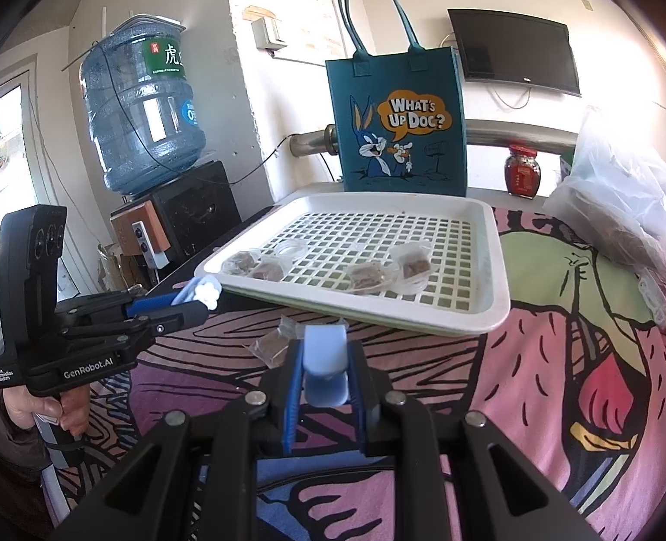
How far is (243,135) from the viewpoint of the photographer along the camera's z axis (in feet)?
1.77

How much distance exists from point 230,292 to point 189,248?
0.27 metres

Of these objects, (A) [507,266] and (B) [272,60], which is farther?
(B) [272,60]

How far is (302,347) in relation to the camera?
11.3 cm

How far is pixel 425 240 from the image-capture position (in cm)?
30.0

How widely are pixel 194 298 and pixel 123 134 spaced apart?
45.2 cm

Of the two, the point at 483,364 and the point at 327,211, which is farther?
the point at 327,211

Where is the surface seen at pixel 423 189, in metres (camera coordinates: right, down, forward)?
(0.176, -0.157, 0.478)

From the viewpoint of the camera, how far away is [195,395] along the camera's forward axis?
175mm

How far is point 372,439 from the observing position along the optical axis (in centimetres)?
6.5

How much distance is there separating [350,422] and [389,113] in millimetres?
504

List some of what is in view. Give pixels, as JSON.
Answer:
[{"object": "black TV", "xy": [515, 51]}]

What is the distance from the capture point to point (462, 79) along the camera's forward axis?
1074mm

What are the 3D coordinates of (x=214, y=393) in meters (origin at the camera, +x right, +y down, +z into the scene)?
(-0.092, 0.096, 0.176)

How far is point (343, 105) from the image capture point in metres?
0.45

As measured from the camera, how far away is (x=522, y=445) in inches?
3.96

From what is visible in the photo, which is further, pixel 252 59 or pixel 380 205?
pixel 252 59

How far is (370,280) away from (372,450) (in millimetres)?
163
